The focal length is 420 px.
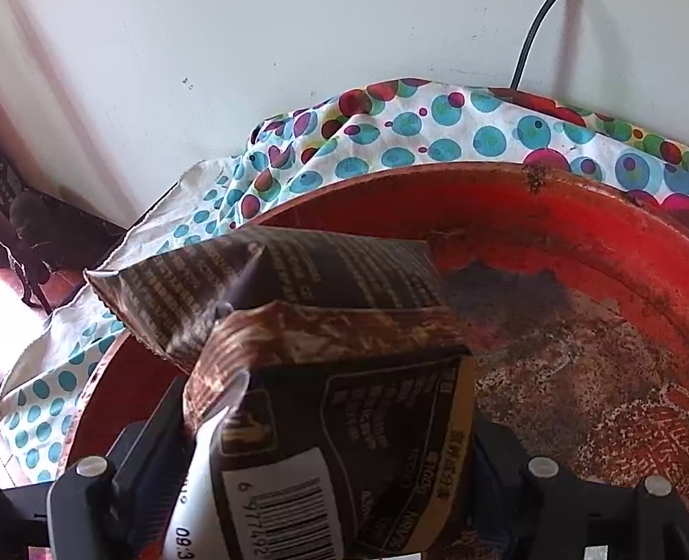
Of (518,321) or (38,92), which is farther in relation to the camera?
(38,92)

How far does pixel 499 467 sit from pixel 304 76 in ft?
1.435

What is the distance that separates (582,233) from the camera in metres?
0.200

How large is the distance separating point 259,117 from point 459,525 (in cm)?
52.0

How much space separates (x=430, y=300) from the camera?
3.63 inches

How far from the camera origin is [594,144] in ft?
0.770

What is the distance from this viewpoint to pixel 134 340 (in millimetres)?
181

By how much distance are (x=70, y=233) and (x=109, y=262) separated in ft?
3.380

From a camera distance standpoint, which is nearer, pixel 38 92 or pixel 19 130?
pixel 38 92

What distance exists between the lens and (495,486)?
0.074m

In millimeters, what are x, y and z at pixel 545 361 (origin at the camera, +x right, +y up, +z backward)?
(92, -38, -176)

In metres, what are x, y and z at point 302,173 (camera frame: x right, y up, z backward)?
(-0.030, 0.077, -0.299)

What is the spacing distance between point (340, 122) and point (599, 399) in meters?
0.281

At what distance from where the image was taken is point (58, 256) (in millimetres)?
1180

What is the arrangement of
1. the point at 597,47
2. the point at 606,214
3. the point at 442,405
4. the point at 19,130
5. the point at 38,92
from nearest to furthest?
the point at 442,405 < the point at 606,214 < the point at 597,47 < the point at 38,92 < the point at 19,130

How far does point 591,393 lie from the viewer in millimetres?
161

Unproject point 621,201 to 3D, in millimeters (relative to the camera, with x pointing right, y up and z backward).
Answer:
(139, 38, -176)

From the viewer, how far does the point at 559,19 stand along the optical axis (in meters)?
0.246

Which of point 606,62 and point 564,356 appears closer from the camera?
point 564,356

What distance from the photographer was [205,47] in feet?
1.493

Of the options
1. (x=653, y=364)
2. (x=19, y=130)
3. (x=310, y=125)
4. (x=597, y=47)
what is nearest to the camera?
(x=653, y=364)

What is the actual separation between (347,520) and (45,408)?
0.471 metres

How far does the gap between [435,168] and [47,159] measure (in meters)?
1.493
